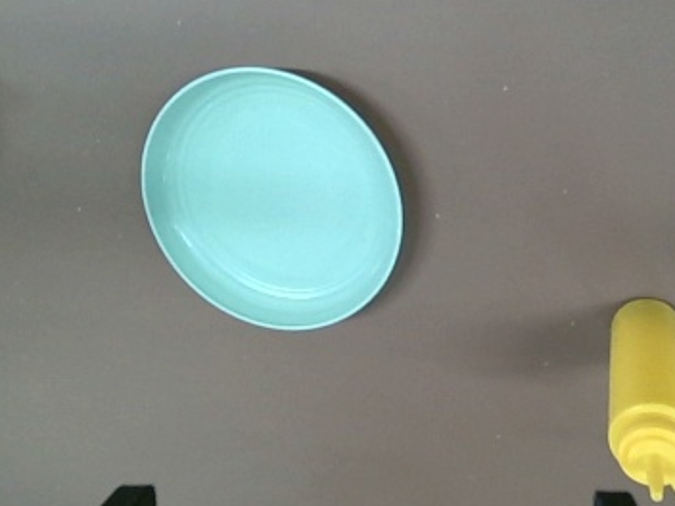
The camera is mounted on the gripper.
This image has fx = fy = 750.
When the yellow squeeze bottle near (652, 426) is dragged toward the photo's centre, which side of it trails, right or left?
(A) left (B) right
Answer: (B)
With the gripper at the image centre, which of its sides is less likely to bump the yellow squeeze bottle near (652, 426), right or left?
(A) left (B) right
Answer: (A)
